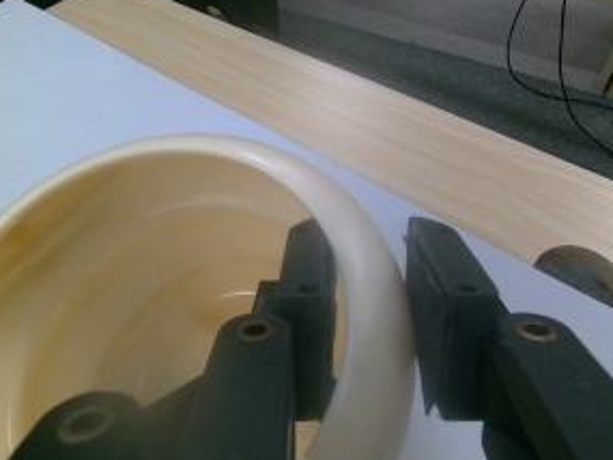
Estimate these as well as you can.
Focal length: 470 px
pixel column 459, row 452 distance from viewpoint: 19.0 centimetres
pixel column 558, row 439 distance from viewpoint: 5.0 centimetres
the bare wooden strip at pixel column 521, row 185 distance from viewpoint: 29.3 centimetres
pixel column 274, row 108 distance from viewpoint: 36.0 centimetres
